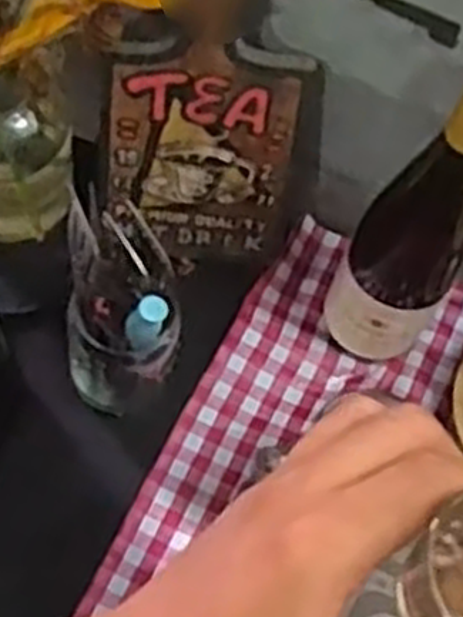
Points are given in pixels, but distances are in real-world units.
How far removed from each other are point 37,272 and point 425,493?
55.5 centimetres

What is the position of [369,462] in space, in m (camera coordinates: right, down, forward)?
(0.041, 0.046, 0.322)

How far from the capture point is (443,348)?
2.644ft

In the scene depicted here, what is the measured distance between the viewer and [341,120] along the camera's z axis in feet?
2.370

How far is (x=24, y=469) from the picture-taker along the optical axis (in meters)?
0.758

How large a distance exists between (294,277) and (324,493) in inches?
19.89

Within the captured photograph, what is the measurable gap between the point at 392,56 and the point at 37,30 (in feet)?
0.708

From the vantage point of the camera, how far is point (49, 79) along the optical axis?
0.647 meters

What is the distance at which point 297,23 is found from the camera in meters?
0.655

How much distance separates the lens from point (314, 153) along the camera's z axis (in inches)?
29.32

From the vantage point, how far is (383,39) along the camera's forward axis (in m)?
0.631

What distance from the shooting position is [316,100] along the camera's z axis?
0.705 m

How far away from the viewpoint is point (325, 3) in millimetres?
632

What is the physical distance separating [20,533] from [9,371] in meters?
0.118

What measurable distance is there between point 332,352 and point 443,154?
243mm

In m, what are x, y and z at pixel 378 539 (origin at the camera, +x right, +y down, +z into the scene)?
(0.041, 0.065, 0.303)

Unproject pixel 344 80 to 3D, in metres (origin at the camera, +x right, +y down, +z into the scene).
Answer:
(0.073, -0.149, 0.683)
